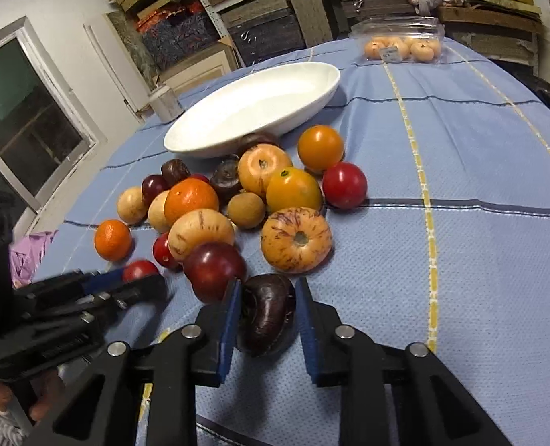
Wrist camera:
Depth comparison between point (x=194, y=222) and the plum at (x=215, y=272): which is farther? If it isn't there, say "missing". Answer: point (x=194, y=222)
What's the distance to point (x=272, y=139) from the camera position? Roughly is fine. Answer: 208mm
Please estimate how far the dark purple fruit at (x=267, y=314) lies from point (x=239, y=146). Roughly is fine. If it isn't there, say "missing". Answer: 151mm
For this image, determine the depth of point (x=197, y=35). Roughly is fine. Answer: 1170mm
